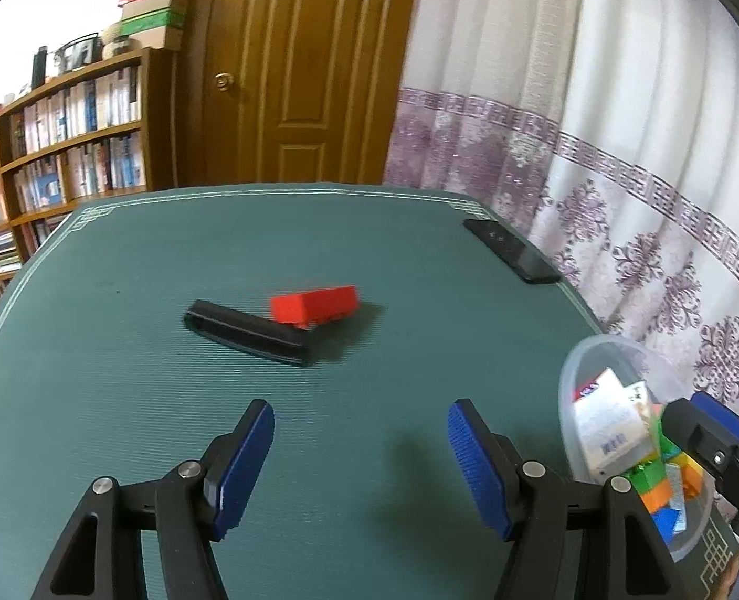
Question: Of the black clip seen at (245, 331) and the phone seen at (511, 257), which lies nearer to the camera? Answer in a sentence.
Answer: Checking the black clip seen at (245, 331) against the phone seen at (511, 257), the one with less depth is the black clip.

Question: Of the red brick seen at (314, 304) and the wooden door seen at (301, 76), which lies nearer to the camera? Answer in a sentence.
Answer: Checking the red brick seen at (314, 304) against the wooden door seen at (301, 76), the one with less depth is the red brick.

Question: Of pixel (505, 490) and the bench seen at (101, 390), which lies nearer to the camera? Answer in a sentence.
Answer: Checking pixel (505, 490) against the bench seen at (101, 390), the one with less depth is pixel (505, 490).

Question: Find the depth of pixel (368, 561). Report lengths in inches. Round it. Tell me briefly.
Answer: The depth of pixel (368, 561) is 5in.

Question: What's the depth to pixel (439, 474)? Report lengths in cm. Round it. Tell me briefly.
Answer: The distance from the camera to pixel (439, 474) is 18cm.

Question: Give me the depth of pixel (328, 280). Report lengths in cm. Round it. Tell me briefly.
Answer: In this image, the depth of pixel (328, 280) is roughly 31cm.

